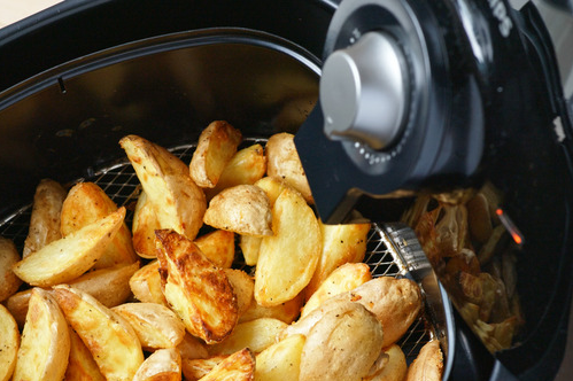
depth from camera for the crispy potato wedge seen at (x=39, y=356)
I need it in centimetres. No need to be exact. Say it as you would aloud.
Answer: fifty-eight centimetres
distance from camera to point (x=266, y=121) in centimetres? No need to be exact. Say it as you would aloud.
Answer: sixty-eight centimetres
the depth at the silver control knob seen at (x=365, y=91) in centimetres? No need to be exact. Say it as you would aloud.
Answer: forty-two centimetres
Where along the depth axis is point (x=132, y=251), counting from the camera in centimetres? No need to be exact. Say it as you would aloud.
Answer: sixty-six centimetres
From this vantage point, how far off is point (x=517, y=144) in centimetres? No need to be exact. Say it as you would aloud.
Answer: forty-two centimetres
